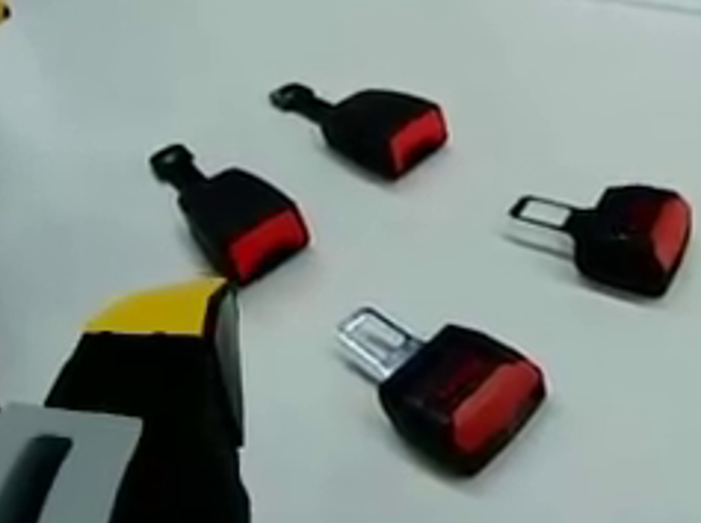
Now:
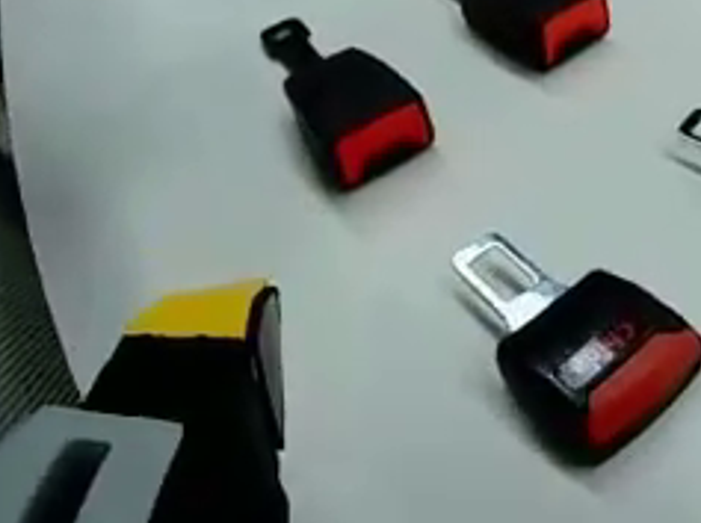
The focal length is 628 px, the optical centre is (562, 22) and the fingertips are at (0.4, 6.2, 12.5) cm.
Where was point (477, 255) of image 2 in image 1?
[354, 326]
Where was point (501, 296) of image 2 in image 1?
[376, 356]
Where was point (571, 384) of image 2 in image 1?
[439, 408]
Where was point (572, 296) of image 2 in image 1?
[432, 346]
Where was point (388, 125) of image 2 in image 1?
[270, 229]
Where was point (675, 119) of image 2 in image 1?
[506, 206]
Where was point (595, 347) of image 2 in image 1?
[455, 380]
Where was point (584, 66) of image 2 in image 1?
[428, 172]
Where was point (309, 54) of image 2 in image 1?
[194, 175]
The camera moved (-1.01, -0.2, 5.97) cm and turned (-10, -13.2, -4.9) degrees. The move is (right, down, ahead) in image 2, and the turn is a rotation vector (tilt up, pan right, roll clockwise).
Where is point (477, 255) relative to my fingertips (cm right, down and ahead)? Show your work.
Match in image 1: (354, 326)
Lens distortion: too large to triangulate
Estimated depth ≈ 21.6 cm
Right of the camera ≈ -3.1 cm
Down from the camera ≈ 8.5 cm
From the fingertips = (right, down, depth) − fingertips = (-3.1, 8.5, 21.6) − (0.4, 6.2, 12.5) = (-3.5, 2.3, 9.1) cm
Would the fingertips close on that exact spot? no
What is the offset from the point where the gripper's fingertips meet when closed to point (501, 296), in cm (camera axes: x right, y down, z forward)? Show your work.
Match in image 1: (376, 356)
Lens distortion: too large to triangulate
Estimated depth ≈ 19.8 cm
Right of the camera ≈ -2.1 cm
Down from the camera ≈ 9.3 cm
From the fingertips = (right, down, depth) − fingertips = (-2.1, 9.3, 19.8) − (0.4, 6.2, 12.5) = (-2.5, 3.1, 7.3) cm
Would the fingertips close on that exact spot? no
